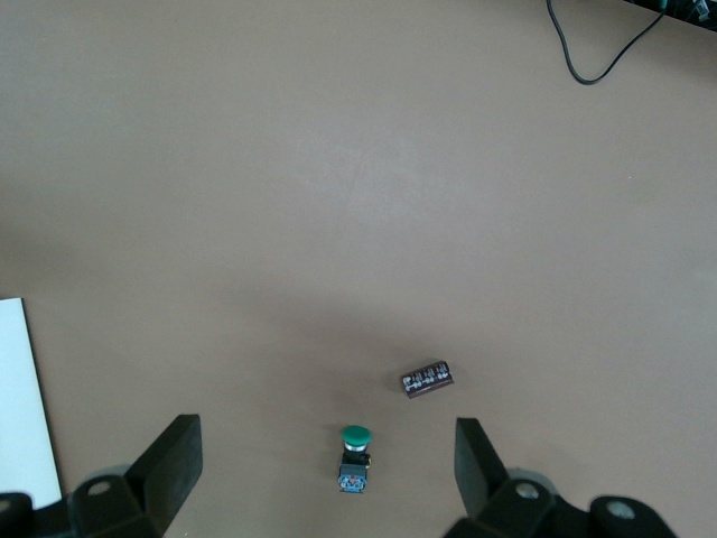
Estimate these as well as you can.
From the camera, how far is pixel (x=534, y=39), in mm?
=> 535 mm
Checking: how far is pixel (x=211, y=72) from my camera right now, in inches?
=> 21.5 in
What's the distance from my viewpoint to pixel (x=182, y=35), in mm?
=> 543 mm
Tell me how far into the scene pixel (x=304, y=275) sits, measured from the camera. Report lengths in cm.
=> 56.6 cm
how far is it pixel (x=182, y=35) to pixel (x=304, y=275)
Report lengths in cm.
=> 34.0 cm
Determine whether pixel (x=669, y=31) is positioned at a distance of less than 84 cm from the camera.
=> Yes
